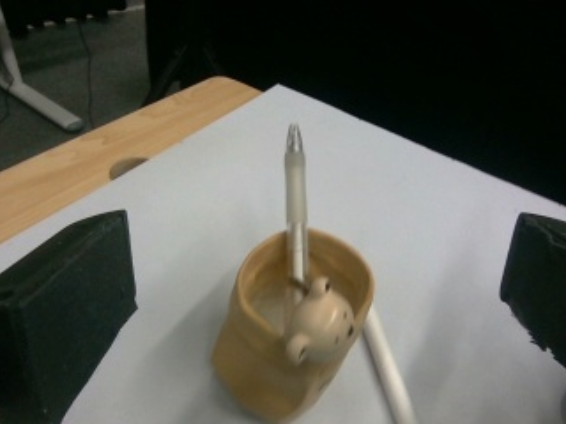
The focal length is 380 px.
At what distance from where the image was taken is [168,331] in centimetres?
24.3

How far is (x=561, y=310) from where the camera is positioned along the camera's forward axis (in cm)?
7.2

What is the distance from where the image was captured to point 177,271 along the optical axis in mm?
277

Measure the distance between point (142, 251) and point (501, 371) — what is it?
0.270 m

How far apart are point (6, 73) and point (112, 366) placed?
5.333 ft

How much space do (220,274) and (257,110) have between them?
251mm

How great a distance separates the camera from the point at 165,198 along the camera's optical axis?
1.080 feet

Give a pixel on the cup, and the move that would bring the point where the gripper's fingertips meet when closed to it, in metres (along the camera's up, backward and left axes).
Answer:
(296, 347), offset (-0.046, -0.037, 0.004)

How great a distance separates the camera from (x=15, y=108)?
1.409m

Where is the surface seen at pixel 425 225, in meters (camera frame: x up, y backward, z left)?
(-0.013, -0.366, -0.136)

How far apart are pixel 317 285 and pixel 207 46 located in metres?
1.378

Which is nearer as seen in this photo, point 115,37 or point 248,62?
point 248,62

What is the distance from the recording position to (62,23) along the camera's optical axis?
1.963 meters

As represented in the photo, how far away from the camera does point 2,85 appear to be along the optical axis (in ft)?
4.768

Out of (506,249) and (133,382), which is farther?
(506,249)

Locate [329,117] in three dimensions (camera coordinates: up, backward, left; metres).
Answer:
(0.120, -0.486, -0.059)

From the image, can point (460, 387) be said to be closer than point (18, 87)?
Yes

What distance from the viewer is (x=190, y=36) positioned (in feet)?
4.343
